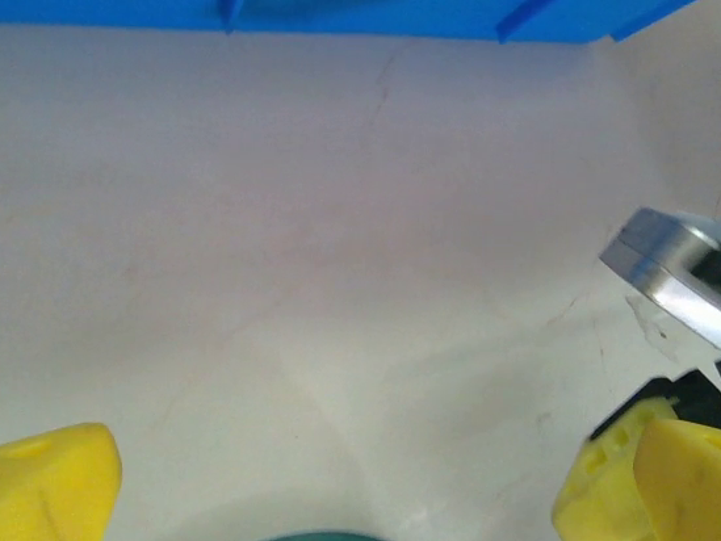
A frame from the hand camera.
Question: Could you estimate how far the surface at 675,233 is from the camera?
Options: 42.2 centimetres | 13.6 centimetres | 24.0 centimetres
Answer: 13.6 centimetres

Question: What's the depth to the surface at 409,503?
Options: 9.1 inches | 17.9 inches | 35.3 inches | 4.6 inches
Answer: 9.1 inches

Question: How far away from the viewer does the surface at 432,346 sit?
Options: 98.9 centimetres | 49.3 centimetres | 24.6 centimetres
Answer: 24.6 centimetres

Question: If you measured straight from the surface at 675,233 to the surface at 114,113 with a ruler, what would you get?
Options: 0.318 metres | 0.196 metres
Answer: 0.196 metres

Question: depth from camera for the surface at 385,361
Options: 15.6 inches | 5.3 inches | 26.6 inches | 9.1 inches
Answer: 9.1 inches

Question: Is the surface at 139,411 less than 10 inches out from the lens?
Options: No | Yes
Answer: Yes

